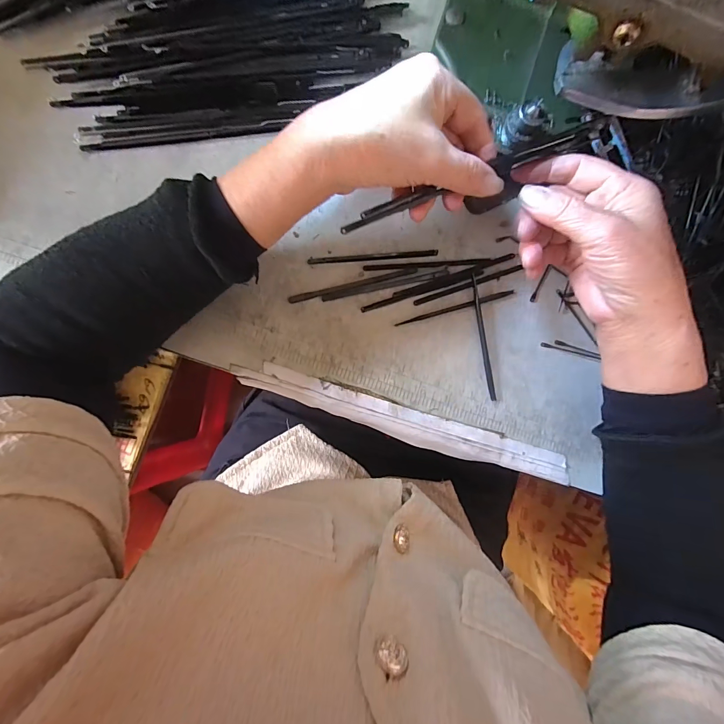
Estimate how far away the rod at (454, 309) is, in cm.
29.2
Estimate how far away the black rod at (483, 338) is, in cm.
29.0
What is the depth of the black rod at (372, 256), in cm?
28.8
